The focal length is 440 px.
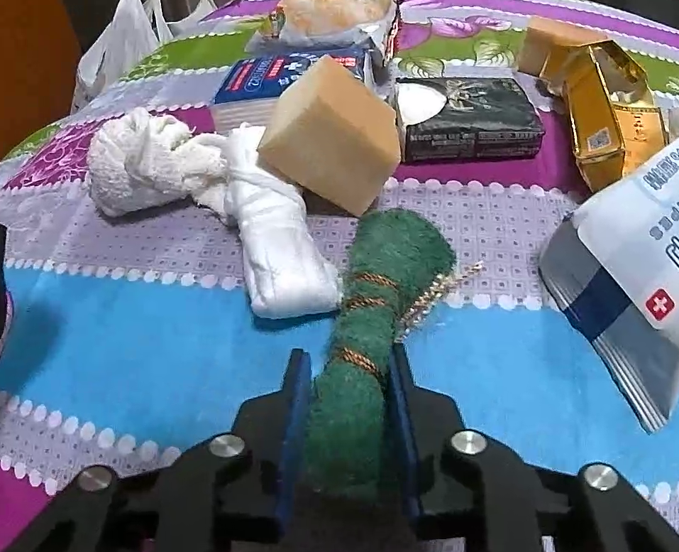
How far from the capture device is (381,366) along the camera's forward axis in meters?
0.110

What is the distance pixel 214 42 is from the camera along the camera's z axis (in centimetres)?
28.6

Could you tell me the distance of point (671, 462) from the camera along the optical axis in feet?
0.299

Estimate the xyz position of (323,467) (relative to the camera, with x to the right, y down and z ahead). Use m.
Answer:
(-0.004, 0.045, 0.094)

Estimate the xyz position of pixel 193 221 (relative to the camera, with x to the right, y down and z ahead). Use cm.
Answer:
(-6.0, -2.2, 16.9)

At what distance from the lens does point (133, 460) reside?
0.113 meters

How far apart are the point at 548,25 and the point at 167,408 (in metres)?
0.257

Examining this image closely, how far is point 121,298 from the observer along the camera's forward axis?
0.150 m

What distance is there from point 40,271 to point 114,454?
0.332 ft

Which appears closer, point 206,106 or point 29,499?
point 29,499

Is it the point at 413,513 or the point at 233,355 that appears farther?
the point at 233,355

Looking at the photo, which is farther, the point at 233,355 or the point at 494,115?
the point at 494,115

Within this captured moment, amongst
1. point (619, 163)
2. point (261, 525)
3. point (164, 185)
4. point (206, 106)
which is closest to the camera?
point (261, 525)

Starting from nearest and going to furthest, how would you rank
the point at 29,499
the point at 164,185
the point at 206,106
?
the point at 29,499 < the point at 164,185 < the point at 206,106

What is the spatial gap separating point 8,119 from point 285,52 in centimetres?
66.5

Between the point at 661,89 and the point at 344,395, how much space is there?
0.273m

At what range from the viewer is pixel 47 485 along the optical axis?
107 millimetres

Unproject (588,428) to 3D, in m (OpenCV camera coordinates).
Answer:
(0.070, 0.044, 0.104)

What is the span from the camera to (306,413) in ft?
0.331

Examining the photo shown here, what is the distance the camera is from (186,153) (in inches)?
6.32

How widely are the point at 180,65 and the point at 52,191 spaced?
0.430 feet

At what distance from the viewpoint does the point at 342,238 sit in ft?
0.506

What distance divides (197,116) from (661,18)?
1.187m
